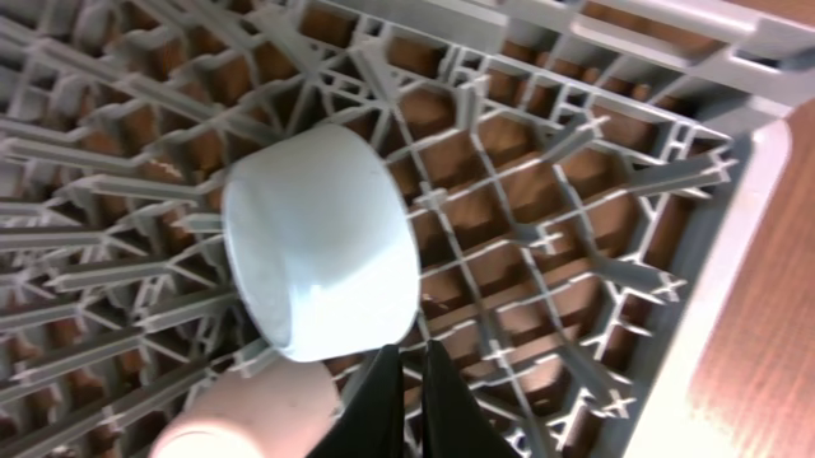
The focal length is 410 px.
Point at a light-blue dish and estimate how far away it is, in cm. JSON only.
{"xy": [318, 260], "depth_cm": 16.2}
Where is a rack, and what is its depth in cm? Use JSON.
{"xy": [574, 242], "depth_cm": 25.6}
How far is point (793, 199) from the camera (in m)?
0.24
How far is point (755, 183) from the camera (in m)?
0.22
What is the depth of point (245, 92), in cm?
28.3
